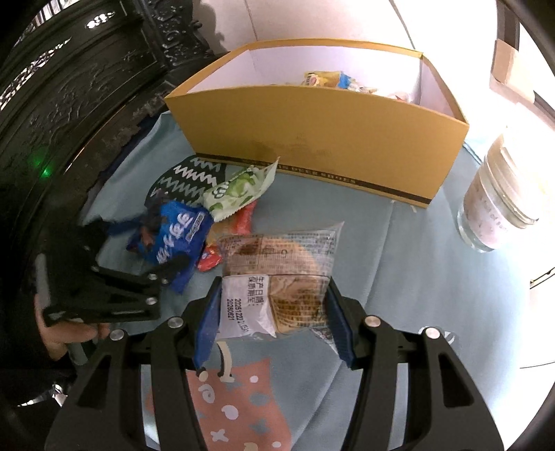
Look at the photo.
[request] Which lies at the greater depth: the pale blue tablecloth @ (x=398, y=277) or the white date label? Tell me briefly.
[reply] My answer is the pale blue tablecloth.
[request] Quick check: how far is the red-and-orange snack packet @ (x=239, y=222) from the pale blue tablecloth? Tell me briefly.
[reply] ~16.0 centimetres
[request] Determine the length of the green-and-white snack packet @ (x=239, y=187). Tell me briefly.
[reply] I'd say 7.8 centimetres.
